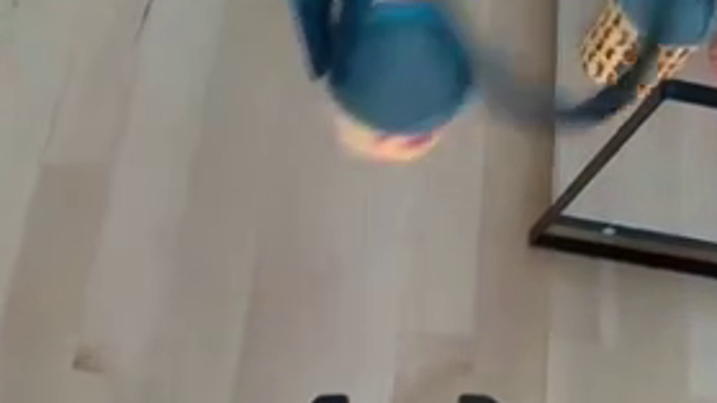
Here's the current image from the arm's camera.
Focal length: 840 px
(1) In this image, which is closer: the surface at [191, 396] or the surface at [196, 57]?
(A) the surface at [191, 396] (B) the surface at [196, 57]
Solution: A
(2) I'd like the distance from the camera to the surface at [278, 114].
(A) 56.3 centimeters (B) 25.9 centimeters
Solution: A
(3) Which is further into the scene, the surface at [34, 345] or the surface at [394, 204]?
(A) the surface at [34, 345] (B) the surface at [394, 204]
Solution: B
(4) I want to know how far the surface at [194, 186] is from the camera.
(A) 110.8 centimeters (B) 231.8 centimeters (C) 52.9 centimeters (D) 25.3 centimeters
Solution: C
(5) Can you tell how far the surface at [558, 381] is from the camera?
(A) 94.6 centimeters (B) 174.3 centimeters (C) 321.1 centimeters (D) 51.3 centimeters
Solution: D
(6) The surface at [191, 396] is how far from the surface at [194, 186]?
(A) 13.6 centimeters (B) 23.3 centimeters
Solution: A
